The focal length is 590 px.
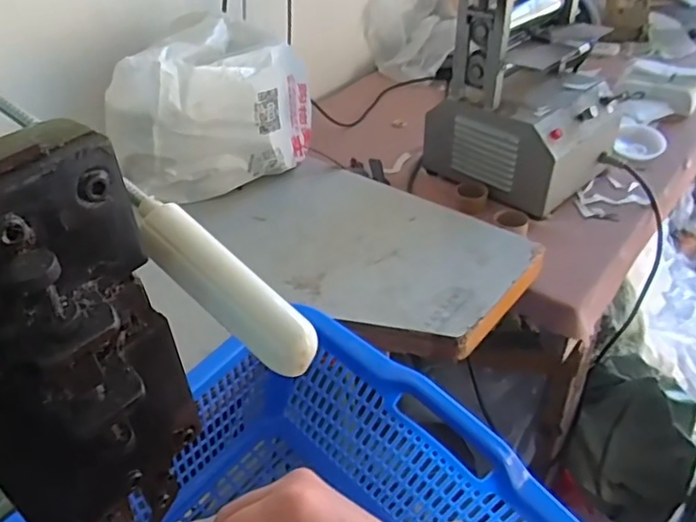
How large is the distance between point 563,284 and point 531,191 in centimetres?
13.7

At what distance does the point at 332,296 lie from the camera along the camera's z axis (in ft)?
2.069

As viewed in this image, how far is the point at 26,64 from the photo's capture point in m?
0.689

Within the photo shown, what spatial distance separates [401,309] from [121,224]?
0.450 meters

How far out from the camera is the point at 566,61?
2.771 feet

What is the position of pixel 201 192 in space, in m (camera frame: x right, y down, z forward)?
(-0.193, -0.090, 0.761)

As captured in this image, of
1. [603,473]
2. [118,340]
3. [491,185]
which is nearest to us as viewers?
[118,340]

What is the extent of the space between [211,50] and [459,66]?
0.321 m

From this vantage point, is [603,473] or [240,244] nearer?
[240,244]

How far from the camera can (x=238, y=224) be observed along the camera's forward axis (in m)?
0.722

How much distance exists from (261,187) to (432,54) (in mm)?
547

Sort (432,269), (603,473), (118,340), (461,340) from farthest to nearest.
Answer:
(603,473) → (432,269) → (461,340) → (118,340)

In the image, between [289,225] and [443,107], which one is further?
[443,107]

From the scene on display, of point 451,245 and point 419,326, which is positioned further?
point 451,245

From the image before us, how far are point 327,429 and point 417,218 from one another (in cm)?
27.2

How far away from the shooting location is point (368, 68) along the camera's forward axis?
47.04 inches

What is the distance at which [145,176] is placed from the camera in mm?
732

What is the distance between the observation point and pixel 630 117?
964 mm

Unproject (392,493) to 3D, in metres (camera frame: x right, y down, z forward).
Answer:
(0.046, 0.241, 0.606)

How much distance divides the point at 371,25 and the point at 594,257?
649 millimetres

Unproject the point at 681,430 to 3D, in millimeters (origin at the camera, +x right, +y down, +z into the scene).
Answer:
(521, 266, 950)

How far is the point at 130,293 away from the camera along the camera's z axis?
19.8cm

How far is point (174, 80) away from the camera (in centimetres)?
63.6
